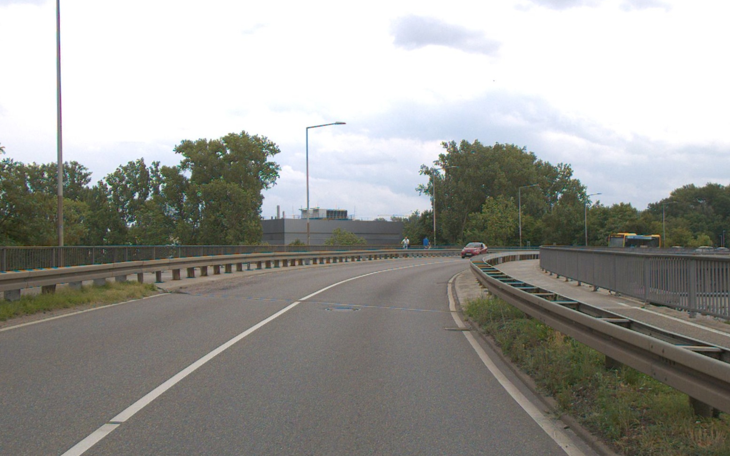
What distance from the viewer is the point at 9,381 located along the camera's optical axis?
25.6 ft

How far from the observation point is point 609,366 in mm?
8059

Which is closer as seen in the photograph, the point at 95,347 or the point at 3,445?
the point at 3,445

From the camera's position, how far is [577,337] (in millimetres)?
8222

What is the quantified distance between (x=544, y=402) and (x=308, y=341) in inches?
183

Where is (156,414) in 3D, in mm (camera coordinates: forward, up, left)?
(6587, -1549, 1814)

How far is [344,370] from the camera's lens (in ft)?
29.4

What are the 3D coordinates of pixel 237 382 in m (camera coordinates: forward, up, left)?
(8.08, -1.57, 1.36)

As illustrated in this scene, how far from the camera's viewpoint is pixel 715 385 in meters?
5.08

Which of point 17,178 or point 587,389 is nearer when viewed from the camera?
point 587,389

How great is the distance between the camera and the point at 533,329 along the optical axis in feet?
31.5

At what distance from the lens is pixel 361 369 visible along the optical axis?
904 cm

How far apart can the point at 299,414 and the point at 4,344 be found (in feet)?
18.4

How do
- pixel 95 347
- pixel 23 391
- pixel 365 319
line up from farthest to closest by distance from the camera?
pixel 365 319, pixel 95 347, pixel 23 391

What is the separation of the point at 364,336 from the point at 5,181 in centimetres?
1490

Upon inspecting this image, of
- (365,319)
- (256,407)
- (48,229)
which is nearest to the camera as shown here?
(256,407)

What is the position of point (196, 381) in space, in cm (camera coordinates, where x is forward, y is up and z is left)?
(804, -156, 178)

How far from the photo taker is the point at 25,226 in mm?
22429

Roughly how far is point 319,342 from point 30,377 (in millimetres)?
4216

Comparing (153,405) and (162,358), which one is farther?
(162,358)

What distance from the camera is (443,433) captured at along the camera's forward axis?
628cm

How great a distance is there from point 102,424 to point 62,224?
56.8ft

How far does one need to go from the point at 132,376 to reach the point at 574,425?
15.2ft
